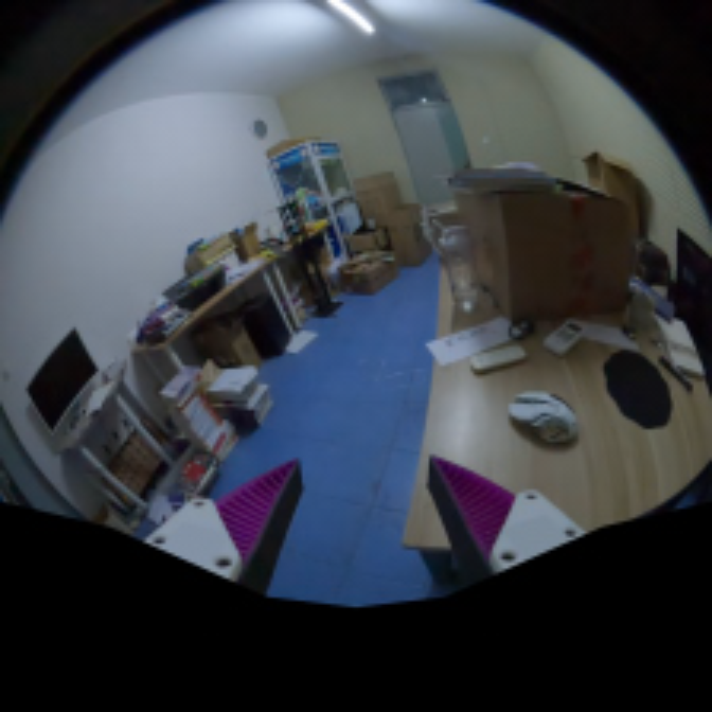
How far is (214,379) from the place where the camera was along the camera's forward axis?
1.641 meters

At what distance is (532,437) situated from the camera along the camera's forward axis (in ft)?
1.139

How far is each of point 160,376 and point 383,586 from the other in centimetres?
190.0

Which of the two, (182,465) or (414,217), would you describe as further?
(414,217)

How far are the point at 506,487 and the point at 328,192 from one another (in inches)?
139.59

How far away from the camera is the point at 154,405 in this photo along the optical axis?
5.263 feet

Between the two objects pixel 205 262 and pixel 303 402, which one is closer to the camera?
pixel 303 402

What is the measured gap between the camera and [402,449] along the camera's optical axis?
3.951 ft

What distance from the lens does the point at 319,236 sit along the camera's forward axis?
289.3 cm

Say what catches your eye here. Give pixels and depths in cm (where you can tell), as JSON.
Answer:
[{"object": "light wooden table", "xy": [605, 462]}, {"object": "white keyboard", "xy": [500, 351], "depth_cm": 50.2}, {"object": "grey mouse", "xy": [541, 414], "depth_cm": 33.4}, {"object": "round black mouse mat", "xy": [640, 389]}]

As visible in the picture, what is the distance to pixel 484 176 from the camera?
1.412ft

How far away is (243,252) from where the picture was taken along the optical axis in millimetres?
2166

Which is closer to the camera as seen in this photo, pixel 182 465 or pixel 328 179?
pixel 182 465

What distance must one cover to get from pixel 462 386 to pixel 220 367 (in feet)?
6.539

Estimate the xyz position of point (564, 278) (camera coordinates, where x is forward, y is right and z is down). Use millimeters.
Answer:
(477, 469, -174)

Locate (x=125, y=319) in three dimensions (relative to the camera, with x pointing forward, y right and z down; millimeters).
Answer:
(1413, -1614, -251)

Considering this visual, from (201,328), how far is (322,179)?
2.139 metres

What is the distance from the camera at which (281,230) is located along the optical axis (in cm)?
291.2
